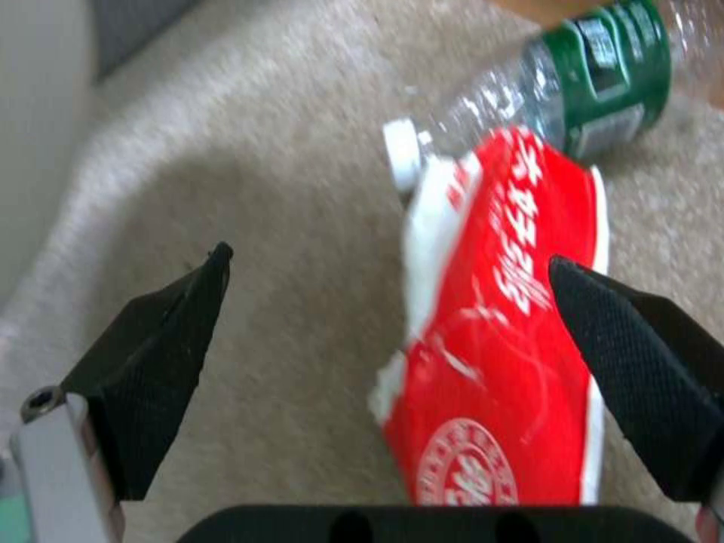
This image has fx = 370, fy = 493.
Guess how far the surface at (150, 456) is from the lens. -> 8.0 cm
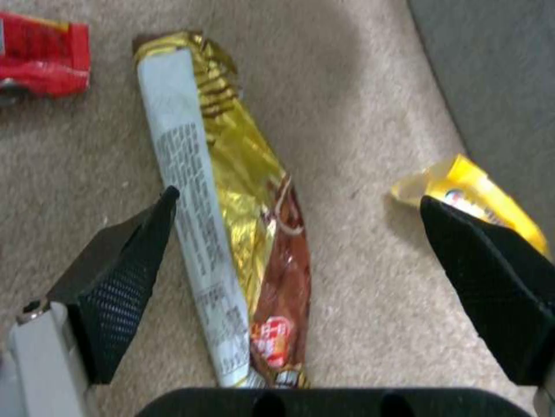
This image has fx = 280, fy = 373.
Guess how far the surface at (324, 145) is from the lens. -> 24.0 cm
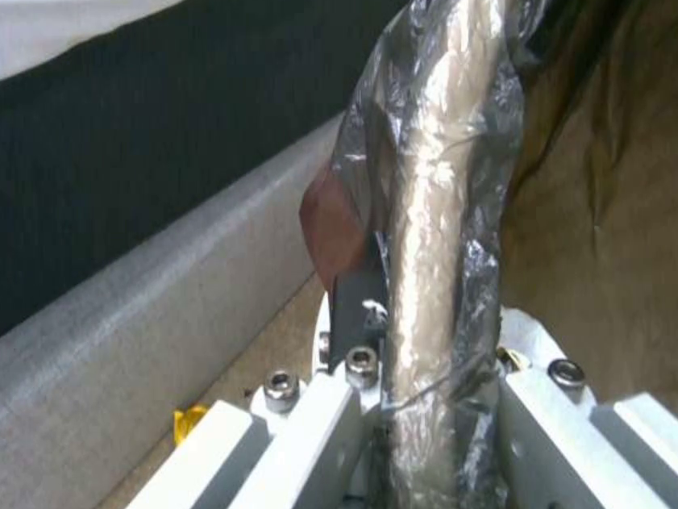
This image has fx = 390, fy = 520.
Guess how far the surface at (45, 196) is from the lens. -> 24.9 cm
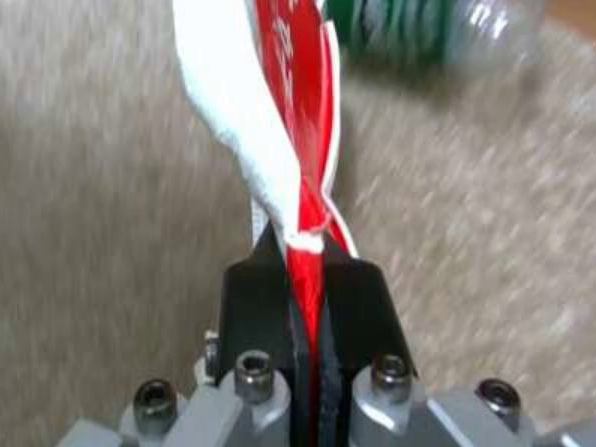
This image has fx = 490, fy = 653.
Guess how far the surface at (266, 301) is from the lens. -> 10.7 cm
